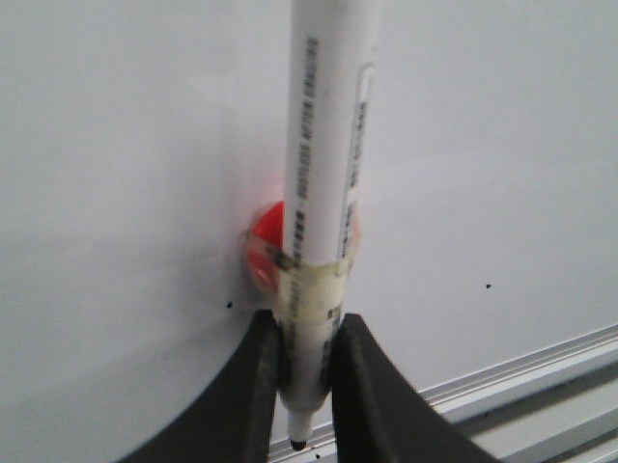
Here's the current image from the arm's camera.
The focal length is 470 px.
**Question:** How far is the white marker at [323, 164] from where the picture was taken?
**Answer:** That's 0.073 metres.

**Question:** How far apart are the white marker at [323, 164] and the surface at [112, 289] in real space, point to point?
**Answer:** Just about 0.070 metres.

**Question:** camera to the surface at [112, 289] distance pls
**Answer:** It's roughly 0.115 metres from the lens.

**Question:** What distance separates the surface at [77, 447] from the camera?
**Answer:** About 0.131 metres.

